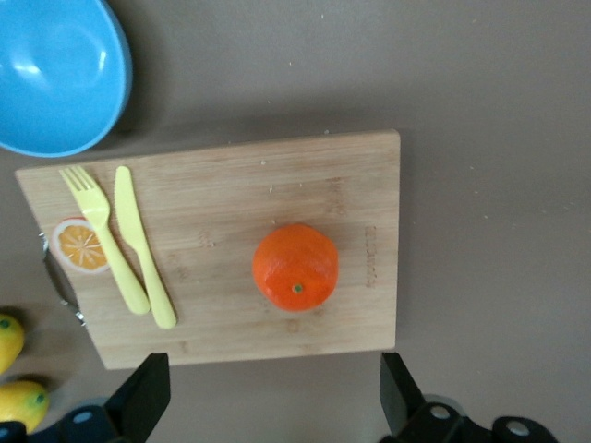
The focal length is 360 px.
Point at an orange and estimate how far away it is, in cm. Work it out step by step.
Position in the image: (296, 257)
Opposite edges: (267, 237), (327, 297)
Apparent span = sqrt((327 - 267)^2 + (297 - 237)^2) = 85 px
Real span ≈ 7.1 cm
Depth = focal length * real span / apparent span = 360 * 7.1 / 85 = 30.1 cm
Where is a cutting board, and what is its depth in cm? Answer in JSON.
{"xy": [210, 202], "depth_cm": 31.8}
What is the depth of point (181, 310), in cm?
37.0
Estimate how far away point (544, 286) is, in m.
0.38
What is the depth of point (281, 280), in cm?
28.8
